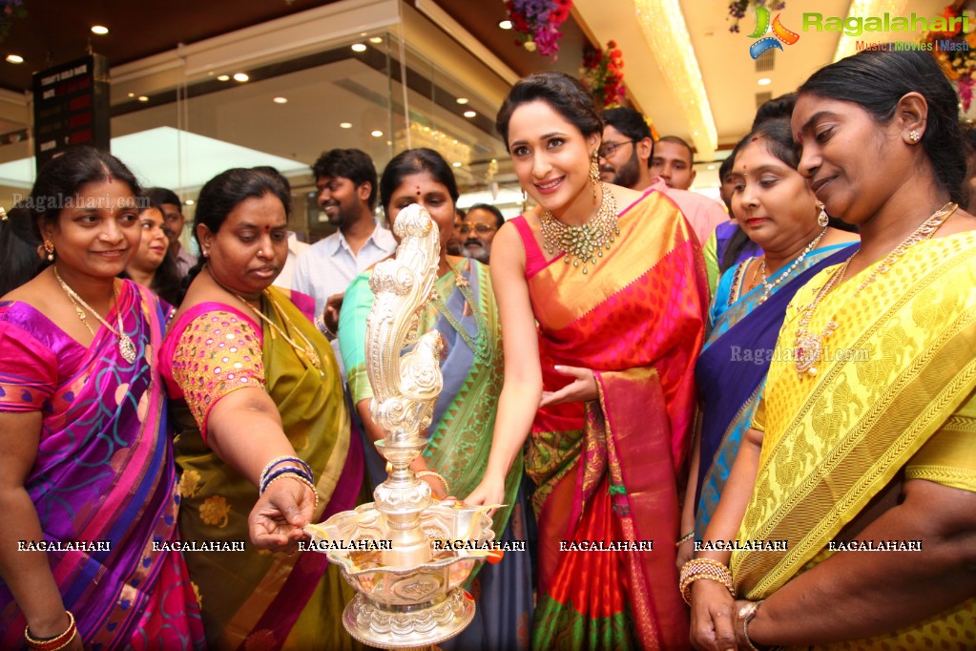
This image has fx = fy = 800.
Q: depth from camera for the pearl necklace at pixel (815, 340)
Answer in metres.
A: Approx. 1.068 m.
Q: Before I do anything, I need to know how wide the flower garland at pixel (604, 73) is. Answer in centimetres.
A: Approx. 20.7 cm.
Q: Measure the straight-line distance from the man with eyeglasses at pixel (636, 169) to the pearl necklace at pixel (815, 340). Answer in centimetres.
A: Approx. 133.8 cm.
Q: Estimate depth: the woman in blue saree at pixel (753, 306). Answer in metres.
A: Approx. 1.388 m.
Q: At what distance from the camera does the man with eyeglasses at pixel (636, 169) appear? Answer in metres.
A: Approx. 2.320 m.
